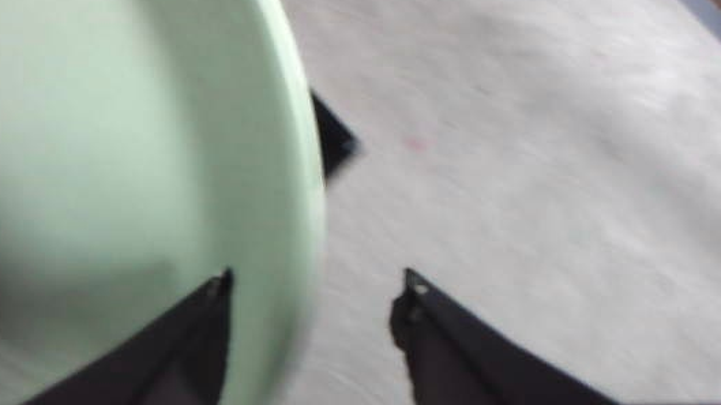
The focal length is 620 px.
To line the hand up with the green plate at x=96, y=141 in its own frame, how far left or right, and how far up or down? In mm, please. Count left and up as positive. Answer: 59, 20
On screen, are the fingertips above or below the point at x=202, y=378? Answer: above
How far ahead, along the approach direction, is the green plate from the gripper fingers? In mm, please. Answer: 49
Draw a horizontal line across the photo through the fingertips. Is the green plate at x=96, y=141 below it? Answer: no
